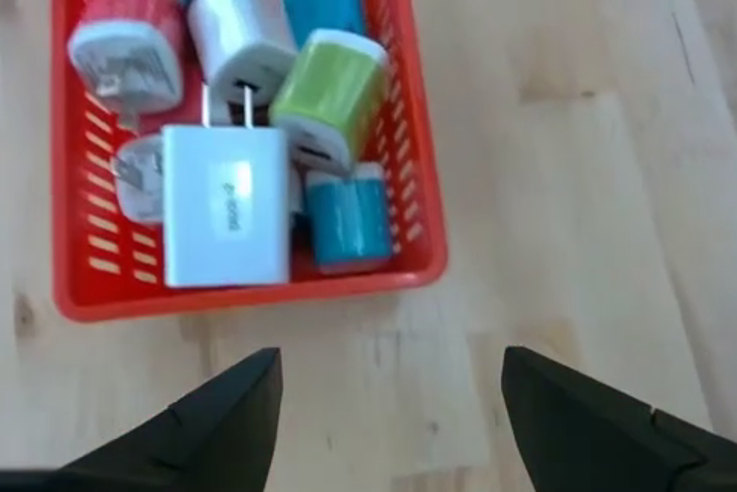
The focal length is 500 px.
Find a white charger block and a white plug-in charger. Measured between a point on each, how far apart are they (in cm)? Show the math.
White charger block: pixel (241, 28), depth ~ 14.4 cm
White plug-in charger: pixel (227, 162), depth ~ 13.6 cm
Difference across the image ~ 4.1 cm
Depth difference = 14.4 - 13.6 = 0.8 cm
Total distance = sqrt(difference across the image**2 + depth difference**2) = sqrt(4.1**2 + 0.8**2) = 4.2 cm
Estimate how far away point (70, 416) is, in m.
0.183
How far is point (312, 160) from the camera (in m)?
0.160
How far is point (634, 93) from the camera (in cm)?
20.5
